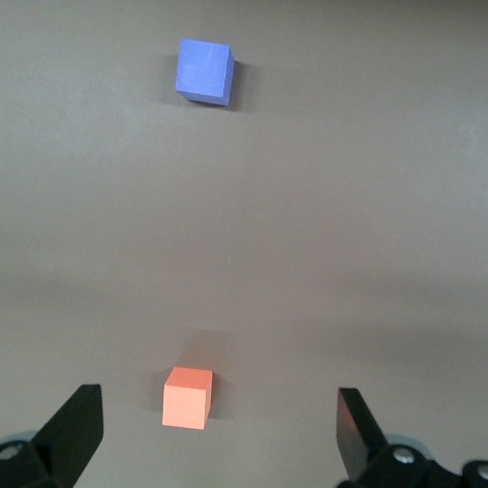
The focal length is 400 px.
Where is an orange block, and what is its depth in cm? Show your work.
Pixel: (188, 387)
Opposite edges: (183, 427), (190, 369)
Apparent span = sqrt((190 - 183)**2 + (427 - 369)**2) = 58 px
Actual span ~ 8.2 cm
Distance = focal length * actual span / apparent span = 400 * 8.2 / 58 = 56.6 cm
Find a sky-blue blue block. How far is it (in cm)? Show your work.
Pixel: (204, 77)
Opposite edges: (200, 101), (209, 43)
Apparent span = sqrt((209 - 200)**2 + (101 - 43)**2) = 59 px
Actual span ~ 6.7 cm
Distance = focal length * actual span / apparent span = 400 * 6.7 / 59 = 45.4 cm
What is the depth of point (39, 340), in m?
0.626
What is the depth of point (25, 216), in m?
0.590
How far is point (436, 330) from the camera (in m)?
0.588
